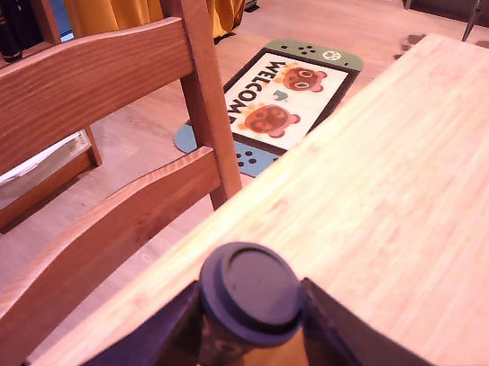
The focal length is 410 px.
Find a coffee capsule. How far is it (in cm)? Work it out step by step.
Pixel: (251, 288)
Endpoints: (250, 349), (251, 243)
Apparent size = √((251 - 250)² + (349 - 243)²) = 106 px
True size ≈ 3.3 cm
Distance = focal length × true size / apparent size = 410 × 3.3 / 106 = 12.8 cm
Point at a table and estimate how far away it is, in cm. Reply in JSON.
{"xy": [411, 190], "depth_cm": 21.2}
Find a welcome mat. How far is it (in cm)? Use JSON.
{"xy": [276, 99], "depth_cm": 152.8}
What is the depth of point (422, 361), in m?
0.079
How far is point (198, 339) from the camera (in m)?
0.114
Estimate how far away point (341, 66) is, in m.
1.689
